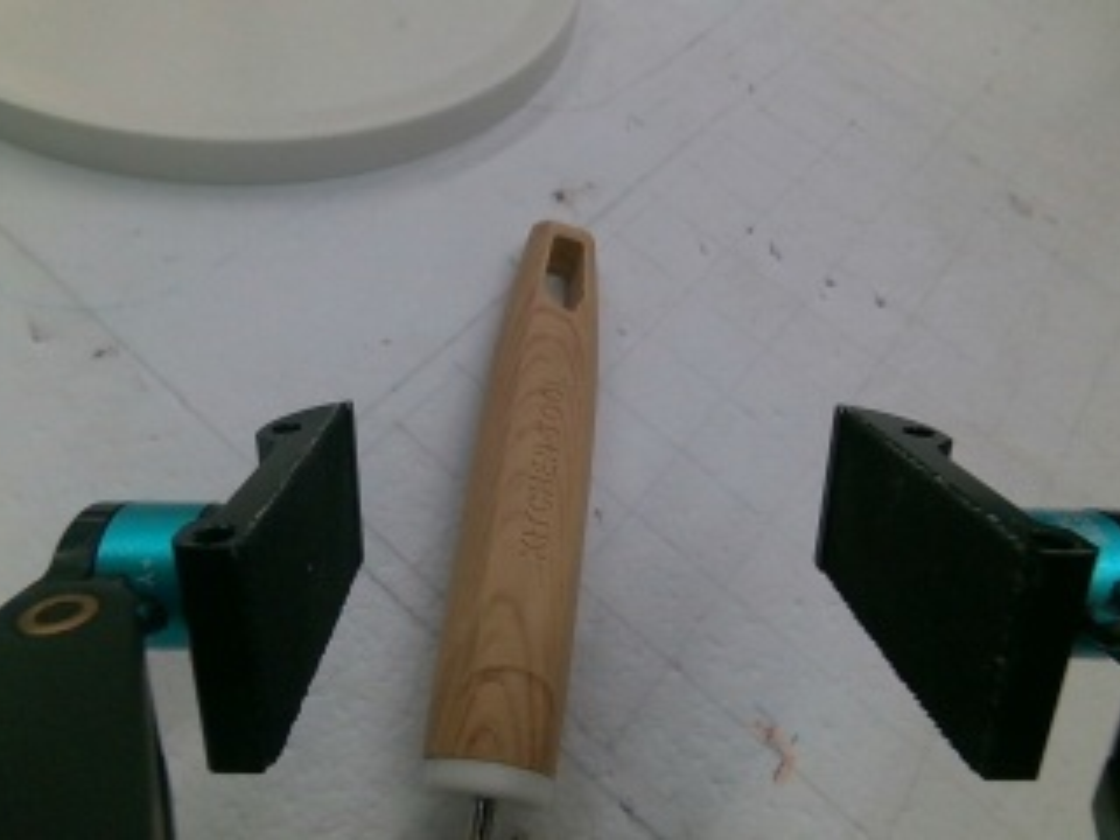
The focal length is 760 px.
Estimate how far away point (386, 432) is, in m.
0.16
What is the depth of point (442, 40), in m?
0.20
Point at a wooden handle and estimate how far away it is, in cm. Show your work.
Pixel: (516, 568)
Opposite edges: (471, 487), (585, 504)
Size in pixels = sqrt((585 - 471)^2 + (504 - 487)^2) = 115 px
True size ≈ 2.1 cm
Distance = focal length * true size / size in pixels = 760 * 2.1 / 115 = 13.9 cm
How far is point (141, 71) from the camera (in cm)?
17.9
